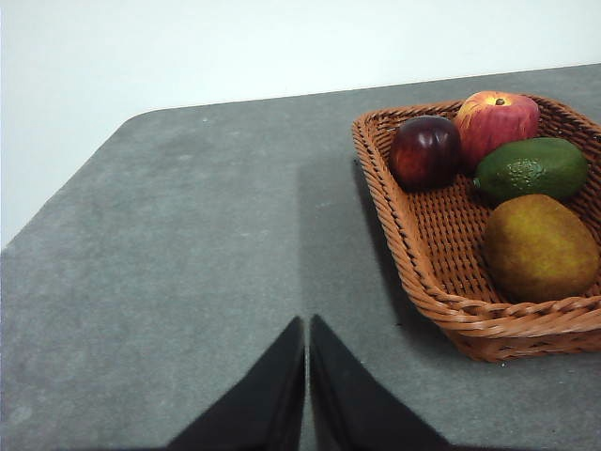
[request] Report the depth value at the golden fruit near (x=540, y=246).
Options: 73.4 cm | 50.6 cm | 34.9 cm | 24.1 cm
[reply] 24.1 cm
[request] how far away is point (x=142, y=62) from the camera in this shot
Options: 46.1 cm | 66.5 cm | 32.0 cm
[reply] 66.5 cm
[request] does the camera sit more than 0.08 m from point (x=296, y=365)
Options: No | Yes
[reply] Yes
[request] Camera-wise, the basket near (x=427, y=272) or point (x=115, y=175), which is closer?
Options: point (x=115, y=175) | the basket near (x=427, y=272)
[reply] the basket near (x=427, y=272)
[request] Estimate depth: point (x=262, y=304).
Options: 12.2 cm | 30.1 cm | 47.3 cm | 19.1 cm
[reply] 30.1 cm
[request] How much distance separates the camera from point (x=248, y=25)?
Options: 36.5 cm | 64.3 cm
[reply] 64.3 cm
